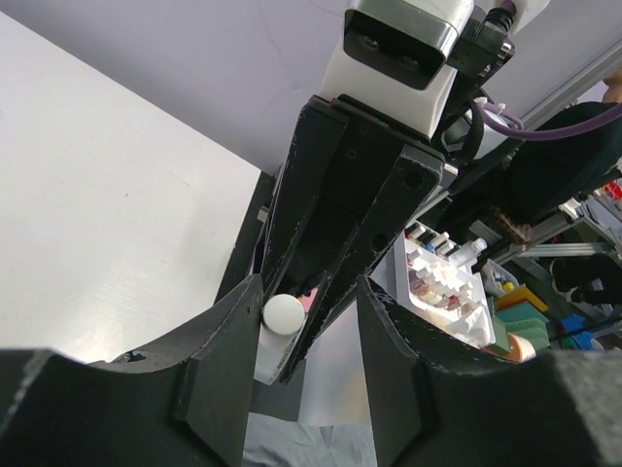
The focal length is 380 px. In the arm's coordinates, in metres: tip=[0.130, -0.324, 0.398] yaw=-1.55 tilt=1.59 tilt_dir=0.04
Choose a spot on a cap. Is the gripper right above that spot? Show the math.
Cap: at (284, 313)
Going straight down, the gripper lands at: (102, 455)
Gap right in the image ≈ -0.004 m
Gap up in the image ≈ -0.011 m (as if seen from straight overhead; perspective puts the point's pixel above the landing spot)
Image right, in the arm's axes = (cos(yaw), sin(yaw)) = (cos(-1.55), sin(-1.55)) = (0.021, -1.000)
Image up, in the arm's axes = (-sin(yaw), cos(yaw)) = (1.000, 0.021)
Move = gap right × image right + gap up × image up = -0.004 × (0.021, -1.000) + (-0.011) × (1.000, 0.021) = (-0.011, 0.004) m
New position = tip + move = (0.130, -0.324) + (-0.011, 0.004) = (0.119, -0.320) m
Length of the move = √((-0.011)² + 0.004²) = 0.012 m
Lined up (within 0.02 m)? 0.012 < 0.02, so yes
